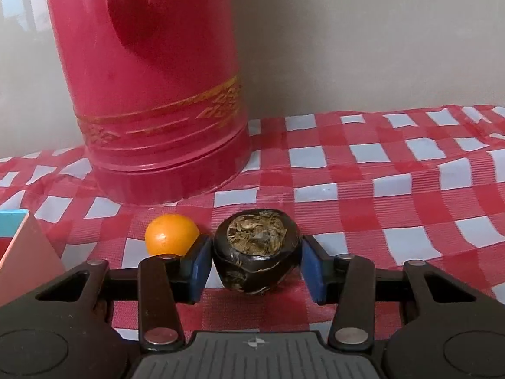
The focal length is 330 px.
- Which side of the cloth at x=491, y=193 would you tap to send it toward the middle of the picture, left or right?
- right
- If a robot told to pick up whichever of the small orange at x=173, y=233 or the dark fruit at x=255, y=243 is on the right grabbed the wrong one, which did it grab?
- the small orange
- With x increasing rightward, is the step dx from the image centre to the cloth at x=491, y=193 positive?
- yes
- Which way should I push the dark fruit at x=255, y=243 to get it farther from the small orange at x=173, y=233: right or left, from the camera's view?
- right
